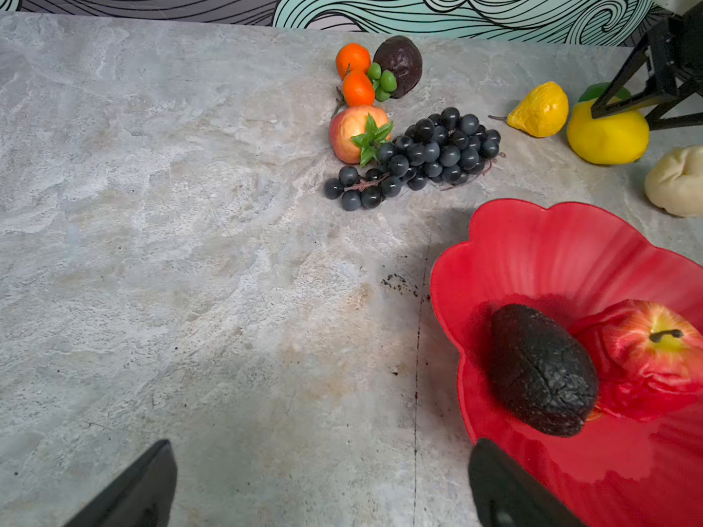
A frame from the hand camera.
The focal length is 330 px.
If the items were numbered upward starting from the bottom of the picture, which of the red apple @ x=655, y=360 or the dark round fruit @ x=334, y=188 gets the larger number?

the dark round fruit

If this photo were mirrored horizontally, which would appear on the left, the dark round fruit @ x=334, y=188 or the red apple?

the red apple

Which side edge, right or left, could the red apple reach only after the longer sideways trip?

left

To put the dark round fruit @ x=334, y=188 on the opposite side of the dark avocado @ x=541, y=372 in the camera's view, should it be moved right or left?

right

If you slide a card upward over the picture from the bottom, which of the red apple or the dark round fruit @ x=334, y=188 disappears later?

the dark round fruit

Suppose one were moved onto the camera's line of sight to the other, both keeping their distances. Which of the dark round fruit @ x=334, y=188 or the red apple would be blocked?

the dark round fruit

